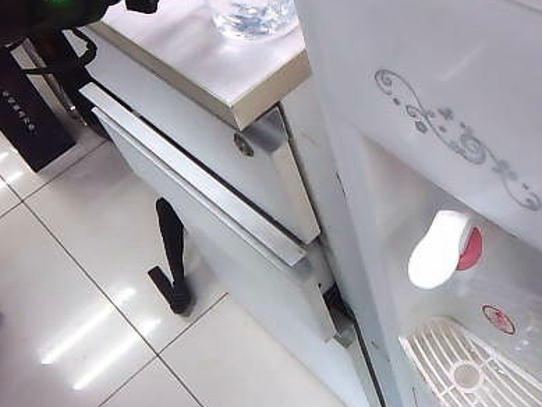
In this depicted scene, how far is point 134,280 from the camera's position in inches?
58.39

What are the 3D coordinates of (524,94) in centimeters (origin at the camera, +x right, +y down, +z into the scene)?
(8.1, -3.5, 19.7)

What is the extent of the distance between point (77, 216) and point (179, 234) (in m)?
0.461

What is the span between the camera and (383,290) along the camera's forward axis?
435mm

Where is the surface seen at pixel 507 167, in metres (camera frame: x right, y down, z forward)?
(0.087, -0.013, 0.228)

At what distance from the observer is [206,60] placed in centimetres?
47.8

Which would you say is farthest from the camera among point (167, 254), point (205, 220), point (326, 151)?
point (167, 254)

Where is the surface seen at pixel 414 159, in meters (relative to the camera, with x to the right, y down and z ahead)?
(0.064, -0.020, 0.279)

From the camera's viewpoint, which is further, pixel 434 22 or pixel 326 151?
pixel 326 151

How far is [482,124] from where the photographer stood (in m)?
0.224

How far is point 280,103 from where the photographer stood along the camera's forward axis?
473mm

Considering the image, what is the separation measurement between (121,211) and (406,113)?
144.0 centimetres

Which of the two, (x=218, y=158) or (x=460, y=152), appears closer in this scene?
(x=460, y=152)

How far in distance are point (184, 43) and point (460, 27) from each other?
0.329 metres

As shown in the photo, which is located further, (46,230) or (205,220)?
(46,230)

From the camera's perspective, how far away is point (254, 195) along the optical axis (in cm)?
61.7

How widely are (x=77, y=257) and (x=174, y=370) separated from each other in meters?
0.438

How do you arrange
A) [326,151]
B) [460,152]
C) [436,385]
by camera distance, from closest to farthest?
[460,152], [436,385], [326,151]

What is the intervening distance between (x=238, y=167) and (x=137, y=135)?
22.8cm

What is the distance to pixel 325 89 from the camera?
30.9cm

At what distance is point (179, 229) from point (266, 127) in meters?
0.859

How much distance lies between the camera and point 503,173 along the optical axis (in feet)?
0.761

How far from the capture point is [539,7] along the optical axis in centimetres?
17.1
